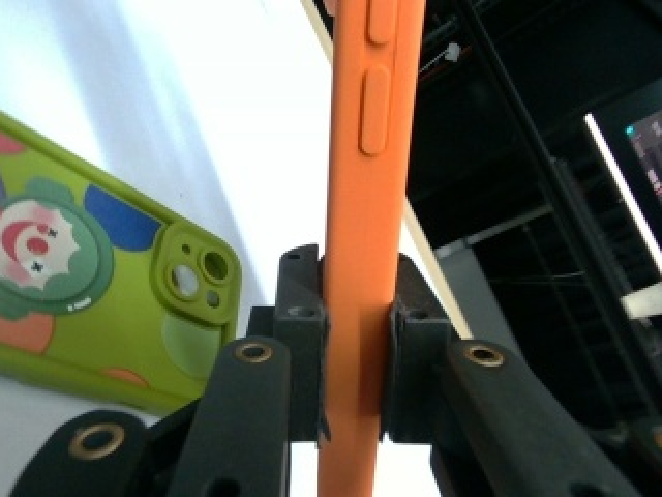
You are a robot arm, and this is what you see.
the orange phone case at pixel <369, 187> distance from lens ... 7.6 cm.
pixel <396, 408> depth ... 8.0 cm.
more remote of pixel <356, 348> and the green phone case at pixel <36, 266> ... The green phone case at pixel <36, 266>.
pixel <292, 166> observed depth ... 28.9 cm.
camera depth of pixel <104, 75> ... 19.0 cm.
